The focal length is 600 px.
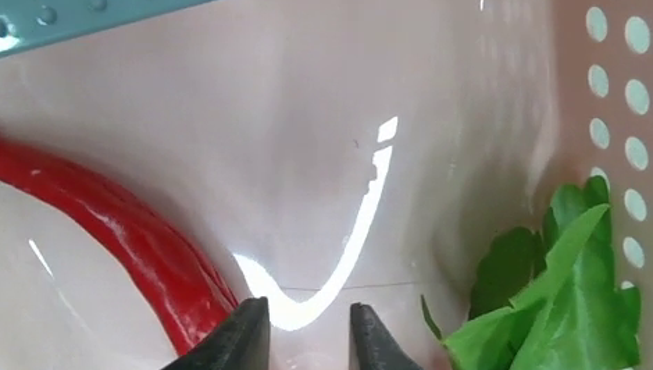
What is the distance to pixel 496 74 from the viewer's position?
0.582ft

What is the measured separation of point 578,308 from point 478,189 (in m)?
0.047

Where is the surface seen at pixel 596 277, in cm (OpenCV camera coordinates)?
(7.9, 2.7, 17.3)

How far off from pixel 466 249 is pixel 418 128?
1.84 inches

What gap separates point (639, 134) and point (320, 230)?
0.094m

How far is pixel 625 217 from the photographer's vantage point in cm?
16.4

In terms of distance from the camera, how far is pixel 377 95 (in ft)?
0.572

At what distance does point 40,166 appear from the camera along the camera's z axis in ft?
0.533

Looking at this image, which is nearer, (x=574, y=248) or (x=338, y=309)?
(x=574, y=248)

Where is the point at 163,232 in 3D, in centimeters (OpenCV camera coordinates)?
(-4.6, 1.4, 17.1)

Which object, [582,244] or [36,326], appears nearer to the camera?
[582,244]

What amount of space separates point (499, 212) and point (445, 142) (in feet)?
0.105

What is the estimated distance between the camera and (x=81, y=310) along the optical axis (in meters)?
0.186

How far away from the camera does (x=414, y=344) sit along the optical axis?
0.211 meters

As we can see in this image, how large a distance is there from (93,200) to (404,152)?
0.296ft

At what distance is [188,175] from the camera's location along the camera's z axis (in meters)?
0.176

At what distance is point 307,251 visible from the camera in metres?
0.191

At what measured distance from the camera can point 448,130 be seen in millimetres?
182

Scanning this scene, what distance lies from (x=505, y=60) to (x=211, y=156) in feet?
0.295

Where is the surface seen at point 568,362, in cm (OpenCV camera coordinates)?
(7.4, 5.4, 17.9)

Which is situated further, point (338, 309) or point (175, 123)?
point (338, 309)
